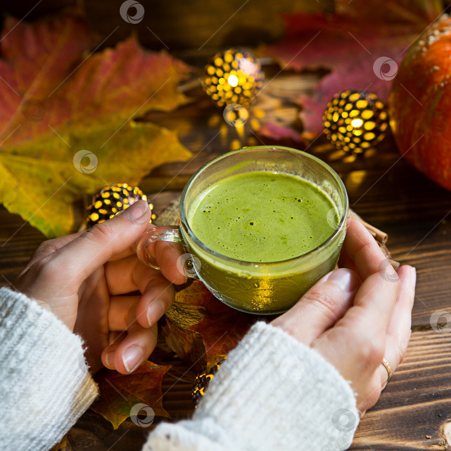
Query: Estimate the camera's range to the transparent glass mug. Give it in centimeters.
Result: 39.1
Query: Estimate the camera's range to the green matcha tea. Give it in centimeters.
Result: 43.1
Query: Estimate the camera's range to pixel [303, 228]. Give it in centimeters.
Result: 42.4
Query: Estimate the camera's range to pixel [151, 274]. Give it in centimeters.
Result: 45.0
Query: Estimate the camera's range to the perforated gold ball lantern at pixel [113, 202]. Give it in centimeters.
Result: 46.9
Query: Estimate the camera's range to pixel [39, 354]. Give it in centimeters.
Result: 38.7
